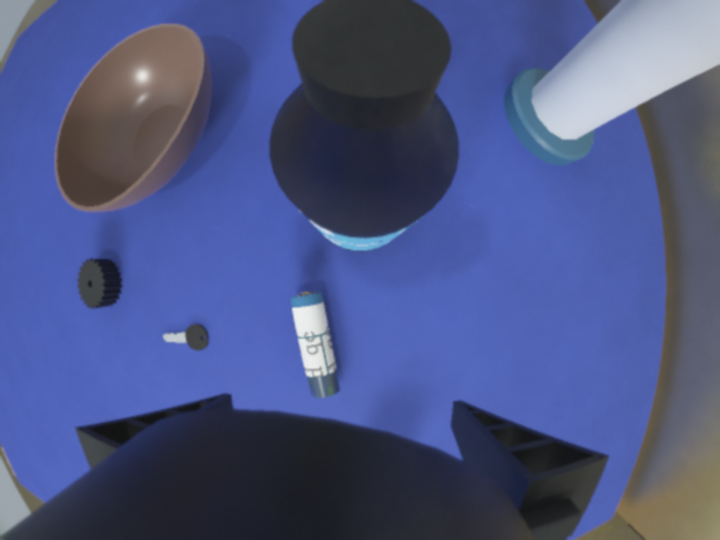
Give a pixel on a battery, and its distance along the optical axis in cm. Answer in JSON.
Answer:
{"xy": [315, 343], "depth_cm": 18.4}

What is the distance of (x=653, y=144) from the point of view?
0.698ft

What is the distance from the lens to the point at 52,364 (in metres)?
0.202

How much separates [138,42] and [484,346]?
1.227 feet

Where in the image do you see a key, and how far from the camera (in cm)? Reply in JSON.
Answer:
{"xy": [190, 336], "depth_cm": 20.1}

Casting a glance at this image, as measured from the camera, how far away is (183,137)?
0.145m

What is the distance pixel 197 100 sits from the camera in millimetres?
141

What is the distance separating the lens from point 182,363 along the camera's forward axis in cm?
20.4

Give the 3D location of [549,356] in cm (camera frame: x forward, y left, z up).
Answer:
(20.8, -15.8, -7.2)

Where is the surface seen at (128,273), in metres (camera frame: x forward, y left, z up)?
(0.202, 0.199, -0.003)

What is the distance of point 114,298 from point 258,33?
0.269 meters

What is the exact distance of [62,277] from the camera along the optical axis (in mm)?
201

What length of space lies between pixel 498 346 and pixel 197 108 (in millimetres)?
266

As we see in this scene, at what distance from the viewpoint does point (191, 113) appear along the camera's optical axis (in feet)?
0.462

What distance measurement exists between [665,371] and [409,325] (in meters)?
0.357

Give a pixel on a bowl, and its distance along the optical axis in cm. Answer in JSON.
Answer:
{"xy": [134, 120], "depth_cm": 19.4}

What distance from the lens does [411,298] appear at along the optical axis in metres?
0.206

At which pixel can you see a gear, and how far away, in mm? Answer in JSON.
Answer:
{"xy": [99, 283], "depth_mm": 179}

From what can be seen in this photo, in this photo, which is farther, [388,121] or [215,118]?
[215,118]

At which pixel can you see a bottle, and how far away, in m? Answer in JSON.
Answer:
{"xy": [366, 90], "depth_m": 0.043}

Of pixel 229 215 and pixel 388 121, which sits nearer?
pixel 388 121
